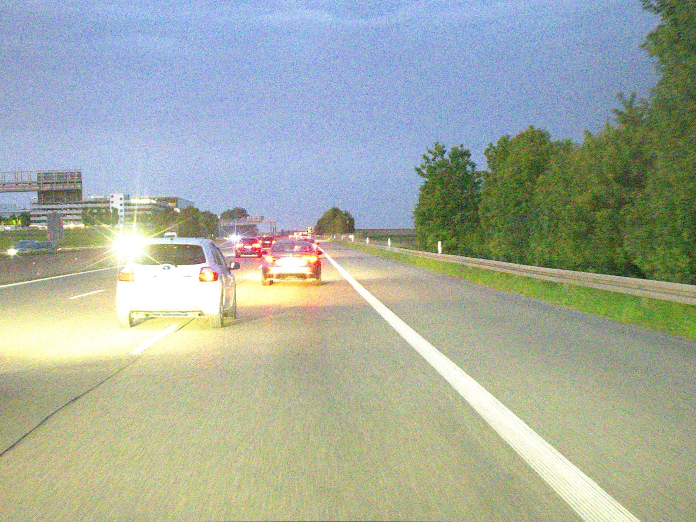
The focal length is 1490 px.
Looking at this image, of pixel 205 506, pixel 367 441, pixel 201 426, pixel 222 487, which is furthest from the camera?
pixel 201 426

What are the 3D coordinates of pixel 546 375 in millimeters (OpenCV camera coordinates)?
(2198, 1261, 16593)

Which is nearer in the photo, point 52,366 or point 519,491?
point 519,491

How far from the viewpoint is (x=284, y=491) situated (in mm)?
9103

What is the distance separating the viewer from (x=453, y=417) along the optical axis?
12.8 meters

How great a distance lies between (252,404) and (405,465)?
3.91 metres

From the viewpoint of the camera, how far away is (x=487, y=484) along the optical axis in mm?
9329

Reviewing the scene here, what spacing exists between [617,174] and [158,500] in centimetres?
3627

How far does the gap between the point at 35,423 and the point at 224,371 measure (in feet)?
16.5

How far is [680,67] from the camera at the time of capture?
113 ft

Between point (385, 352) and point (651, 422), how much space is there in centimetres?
783

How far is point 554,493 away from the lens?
8997 mm

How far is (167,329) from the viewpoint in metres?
24.3

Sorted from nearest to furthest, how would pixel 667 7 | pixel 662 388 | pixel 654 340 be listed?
pixel 662 388
pixel 654 340
pixel 667 7

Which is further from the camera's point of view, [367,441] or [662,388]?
[662,388]

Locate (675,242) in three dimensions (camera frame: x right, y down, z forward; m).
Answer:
(7.38, -0.43, 33.75)

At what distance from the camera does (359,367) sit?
1767 cm

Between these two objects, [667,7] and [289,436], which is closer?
[289,436]

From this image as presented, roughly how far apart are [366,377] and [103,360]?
12.5 feet

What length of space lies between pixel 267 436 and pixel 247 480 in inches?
84.1

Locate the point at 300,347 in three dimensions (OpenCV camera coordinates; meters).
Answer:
(-0.66, 1.18, 20.49)

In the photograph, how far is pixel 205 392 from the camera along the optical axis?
14.7 meters

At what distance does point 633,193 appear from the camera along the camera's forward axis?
138 feet
